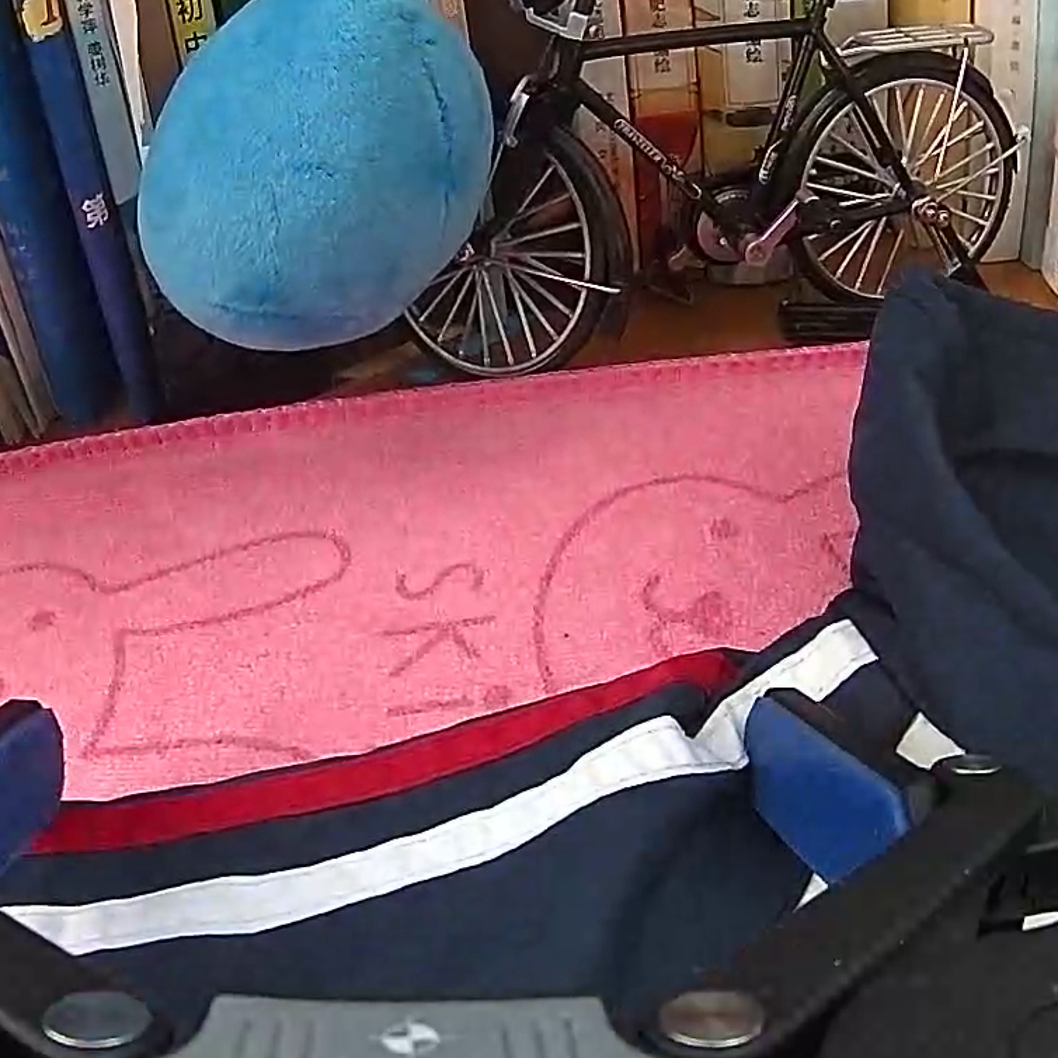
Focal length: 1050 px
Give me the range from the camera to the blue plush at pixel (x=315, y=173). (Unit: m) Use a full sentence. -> The blue plush at pixel (x=315, y=173) appears at a camera distance of 0.179 m.
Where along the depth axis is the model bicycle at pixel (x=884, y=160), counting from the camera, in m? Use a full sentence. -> Measured from the camera, the model bicycle at pixel (x=884, y=160) is 0.223 m away.
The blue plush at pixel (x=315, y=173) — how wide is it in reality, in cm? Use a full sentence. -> The blue plush at pixel (x=315, y=173) measures 7.4 cm across.
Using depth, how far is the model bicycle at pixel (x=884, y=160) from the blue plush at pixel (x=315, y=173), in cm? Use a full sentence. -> The straight-line distance between the model bicycle at pixel (x=884, y=160) and the blue plush at pixel (x=315, y=173) is 13.8 cm.
